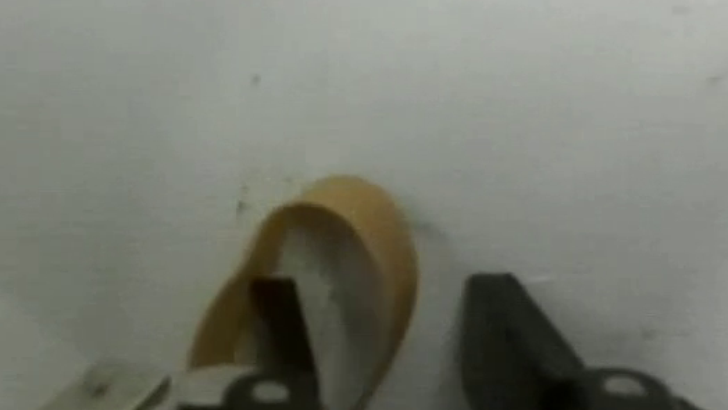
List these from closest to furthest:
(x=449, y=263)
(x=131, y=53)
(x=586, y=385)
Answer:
(x=586, y=385) → (x=131, y=53) → (x=449, y=263)

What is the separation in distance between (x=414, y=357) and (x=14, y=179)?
0.075 m

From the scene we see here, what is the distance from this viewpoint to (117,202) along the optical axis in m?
0.163

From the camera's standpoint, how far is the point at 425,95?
157mm

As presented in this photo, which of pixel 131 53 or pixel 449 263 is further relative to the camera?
pixel 449 263

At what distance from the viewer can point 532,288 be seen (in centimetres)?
17.4

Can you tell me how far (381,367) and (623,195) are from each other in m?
0.048

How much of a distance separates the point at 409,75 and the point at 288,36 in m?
0.019

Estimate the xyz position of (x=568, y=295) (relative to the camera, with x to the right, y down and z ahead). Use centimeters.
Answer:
(3.3, 1.5, 17.5)

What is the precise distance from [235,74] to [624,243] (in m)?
0.068

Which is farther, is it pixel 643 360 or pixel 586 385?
pixel 643 360

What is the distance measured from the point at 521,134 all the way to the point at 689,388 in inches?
2.32

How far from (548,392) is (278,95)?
5.8cm

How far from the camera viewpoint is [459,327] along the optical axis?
0.177m

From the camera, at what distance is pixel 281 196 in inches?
6.46

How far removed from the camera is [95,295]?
0.171 metres

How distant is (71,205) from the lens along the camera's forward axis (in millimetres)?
163

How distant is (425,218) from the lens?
0.167 metres

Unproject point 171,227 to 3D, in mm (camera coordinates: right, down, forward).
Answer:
(-32, 4, 166)

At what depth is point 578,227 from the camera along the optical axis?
0.169 metres

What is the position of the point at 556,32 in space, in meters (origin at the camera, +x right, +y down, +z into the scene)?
(0.027, -0.025, 0.152)

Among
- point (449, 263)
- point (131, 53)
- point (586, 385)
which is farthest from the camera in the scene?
point (449, 263)

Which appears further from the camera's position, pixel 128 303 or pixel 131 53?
pixel 128 303
